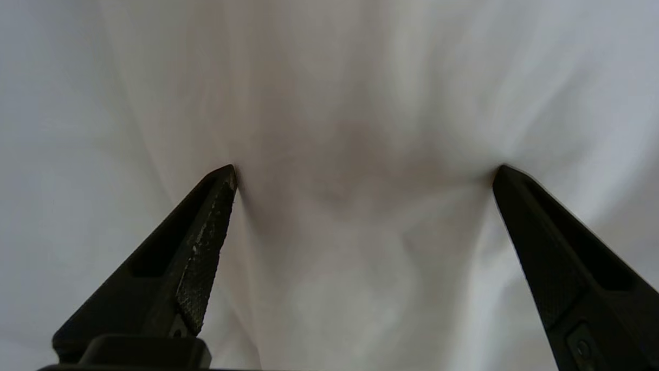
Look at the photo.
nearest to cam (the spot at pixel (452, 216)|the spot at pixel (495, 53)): spot at pixel (495, 53)
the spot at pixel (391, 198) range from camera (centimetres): 12.9
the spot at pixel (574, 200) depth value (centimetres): 12.4
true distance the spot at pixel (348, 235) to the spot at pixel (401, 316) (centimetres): 4.7
